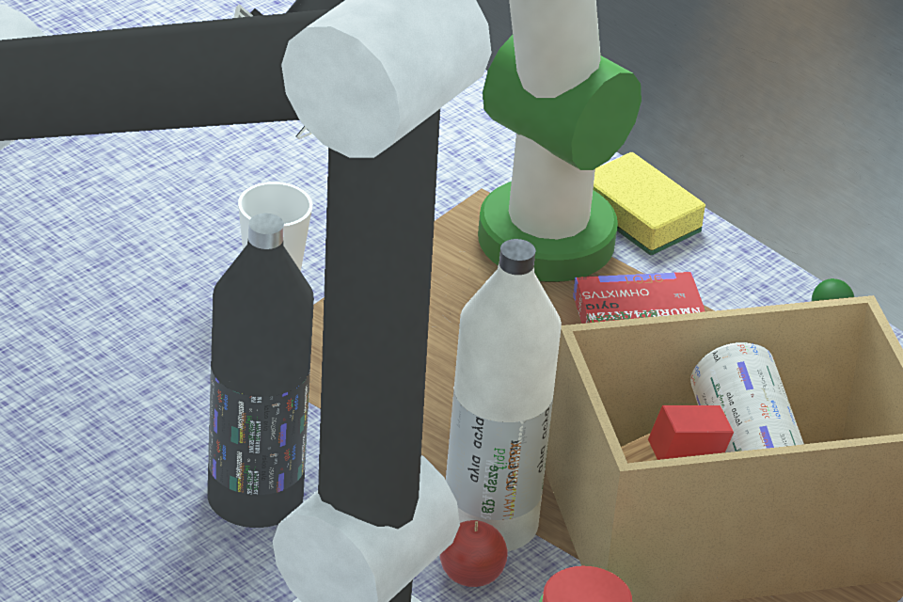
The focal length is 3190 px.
Where along the depth axis is the sponge at (648, 203), counting from the camera? Answer in feet. Round it.

Approx. 11 ft

Along the viewing direction, how far away is the block at (689, 432)? Answer in feet. Round it.

Approx. 9 ft

farther from camera: the spot at (455, 380) or the spot at (233, 230)?

The spot at (233, 230)

the spot at (840, 572) further than 6 ft from cam
Write 1 for yes and 0 for no.

1

Compute the depth of the bottle at (504, 398) in camera coordinates. Answer in feet. Round it.

Approx. 9 ft

